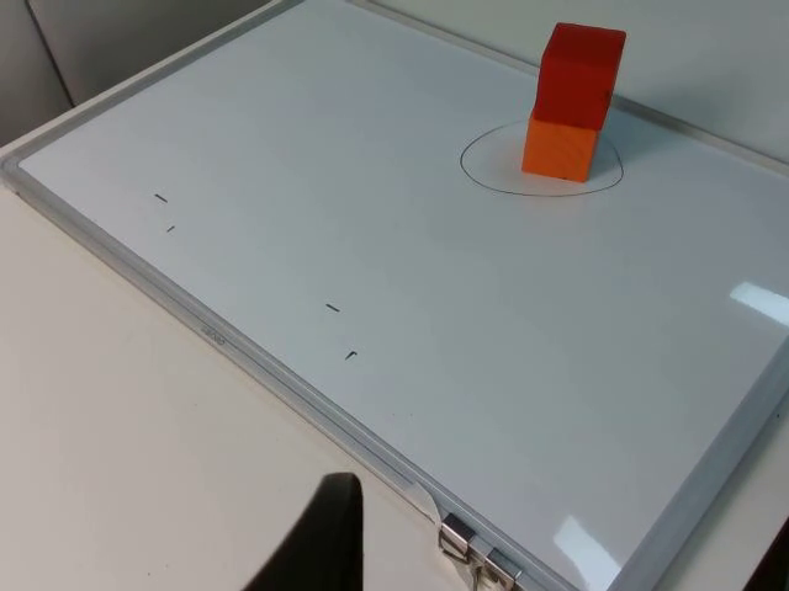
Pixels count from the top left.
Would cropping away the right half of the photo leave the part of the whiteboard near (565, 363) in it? No.
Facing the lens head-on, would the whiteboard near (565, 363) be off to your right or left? Left.
